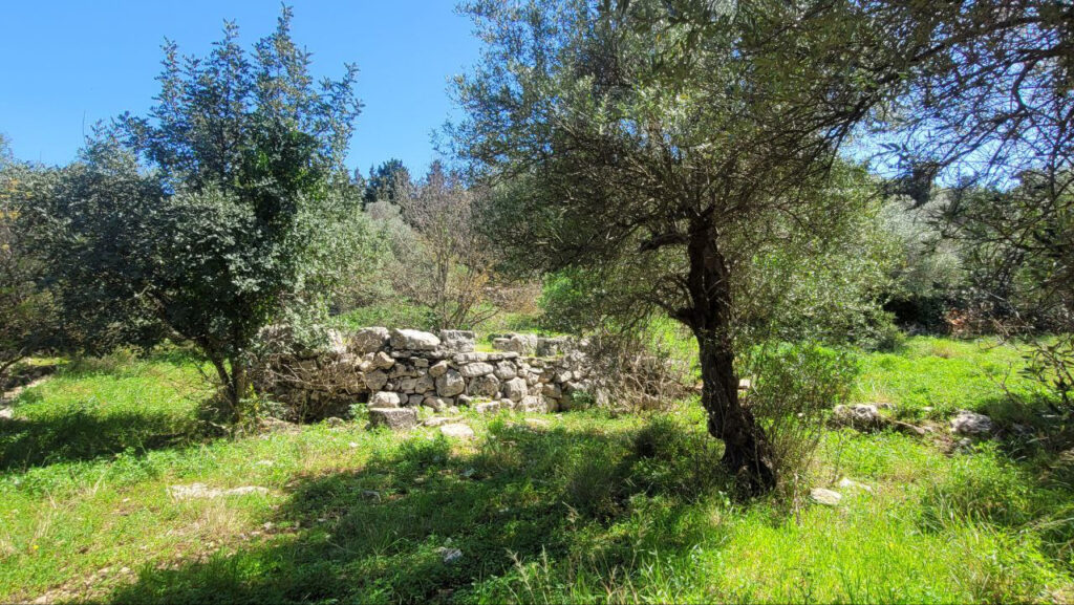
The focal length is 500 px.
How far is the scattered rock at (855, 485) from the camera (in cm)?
480.3
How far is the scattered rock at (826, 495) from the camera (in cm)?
438.3
